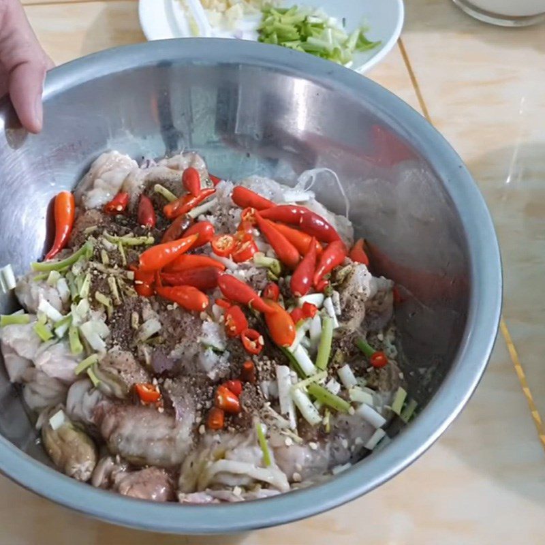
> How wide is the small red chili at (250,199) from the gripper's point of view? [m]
0.01 meters.
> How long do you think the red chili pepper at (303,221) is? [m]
0.04 meters.
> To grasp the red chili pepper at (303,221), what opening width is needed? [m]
0.01 meters.
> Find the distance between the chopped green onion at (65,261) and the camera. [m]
0.57 meters.
